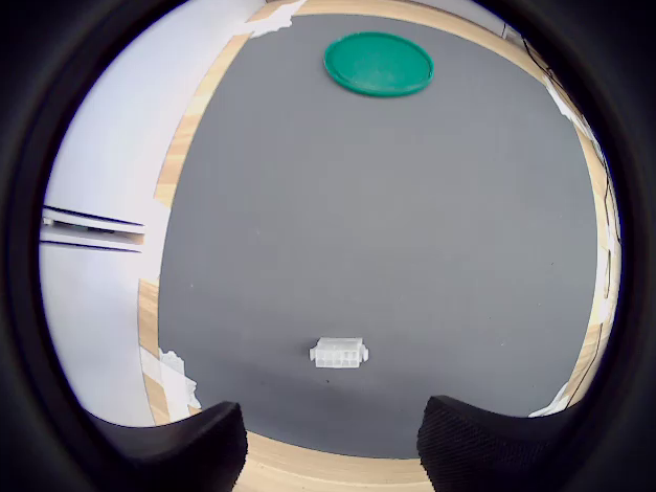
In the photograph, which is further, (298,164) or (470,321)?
(298,164)

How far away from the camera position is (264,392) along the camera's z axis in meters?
0.169

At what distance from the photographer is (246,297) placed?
0.579 ft

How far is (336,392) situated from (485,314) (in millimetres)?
104

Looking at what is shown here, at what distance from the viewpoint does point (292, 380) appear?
0.167 m

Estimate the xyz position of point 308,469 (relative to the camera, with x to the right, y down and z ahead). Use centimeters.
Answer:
(-1.7, 17.7, 15.9)

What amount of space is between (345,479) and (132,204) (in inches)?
10.96

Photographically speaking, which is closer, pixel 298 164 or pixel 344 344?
pixel 344 344

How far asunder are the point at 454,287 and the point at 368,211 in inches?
2.64

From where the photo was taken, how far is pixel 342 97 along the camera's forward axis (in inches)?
7.06

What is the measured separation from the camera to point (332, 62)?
0.588 feet

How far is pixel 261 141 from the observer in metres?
0.185

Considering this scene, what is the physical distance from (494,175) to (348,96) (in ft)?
0.368

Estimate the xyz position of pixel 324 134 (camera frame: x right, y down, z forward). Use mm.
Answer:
(-2, -71, 178)

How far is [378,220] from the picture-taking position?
0.168 meters

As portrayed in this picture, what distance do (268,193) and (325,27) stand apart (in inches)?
7.16

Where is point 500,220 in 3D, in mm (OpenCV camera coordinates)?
(109, -17, 155)

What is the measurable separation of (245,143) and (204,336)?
136mm

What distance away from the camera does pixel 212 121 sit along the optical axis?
0.195 metres

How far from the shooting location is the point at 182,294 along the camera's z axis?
185mm

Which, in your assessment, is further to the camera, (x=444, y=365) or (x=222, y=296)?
(x=222, y=296)
